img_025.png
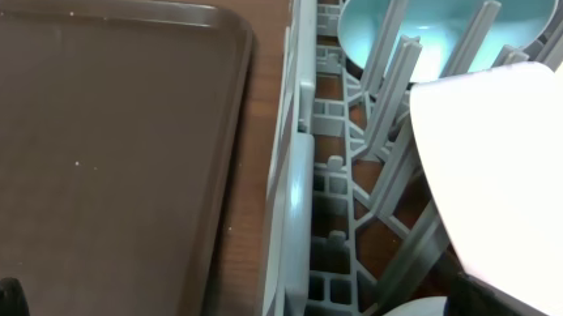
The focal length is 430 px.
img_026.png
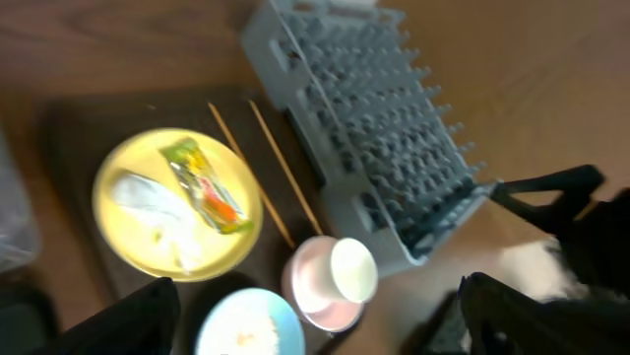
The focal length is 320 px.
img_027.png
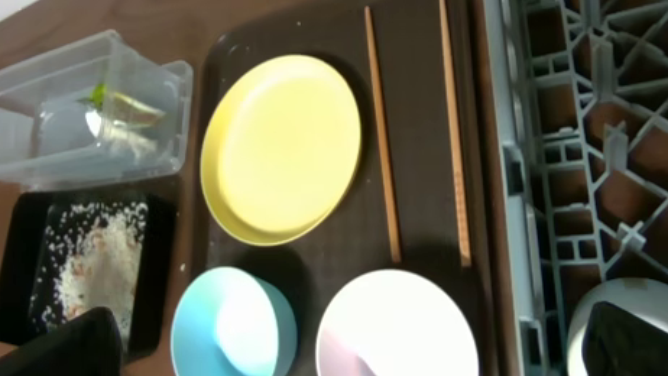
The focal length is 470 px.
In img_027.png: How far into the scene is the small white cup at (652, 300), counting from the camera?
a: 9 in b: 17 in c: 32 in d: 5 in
a
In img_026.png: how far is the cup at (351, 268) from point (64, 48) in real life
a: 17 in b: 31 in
a
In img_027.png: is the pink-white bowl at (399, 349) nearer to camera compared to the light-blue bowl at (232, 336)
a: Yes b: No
a
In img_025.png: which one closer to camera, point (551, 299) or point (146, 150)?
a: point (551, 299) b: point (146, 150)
a
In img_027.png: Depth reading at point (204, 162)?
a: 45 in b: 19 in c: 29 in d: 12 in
b
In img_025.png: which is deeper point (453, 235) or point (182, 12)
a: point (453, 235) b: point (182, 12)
b
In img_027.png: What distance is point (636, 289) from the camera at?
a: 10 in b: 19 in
a
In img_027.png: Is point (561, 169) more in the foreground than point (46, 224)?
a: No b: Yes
b
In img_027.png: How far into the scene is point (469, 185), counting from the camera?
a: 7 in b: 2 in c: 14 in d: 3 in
c
